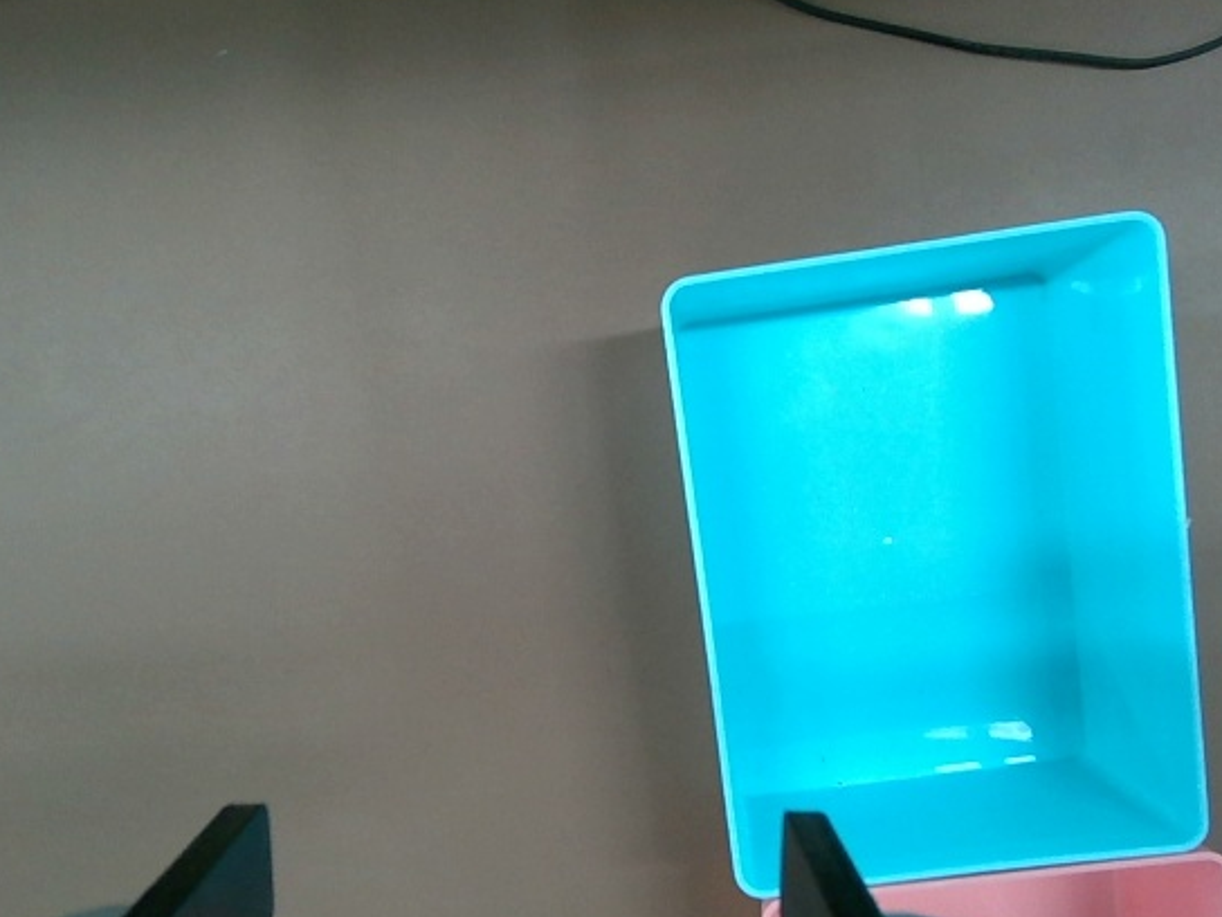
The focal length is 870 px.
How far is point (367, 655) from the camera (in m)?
0.55
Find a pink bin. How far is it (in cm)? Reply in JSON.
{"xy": [1153, 915], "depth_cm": 50.8}
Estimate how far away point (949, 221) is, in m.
0.51
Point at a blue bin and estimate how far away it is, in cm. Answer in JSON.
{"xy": [928, 430], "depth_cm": 51.4}
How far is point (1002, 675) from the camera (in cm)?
52.2
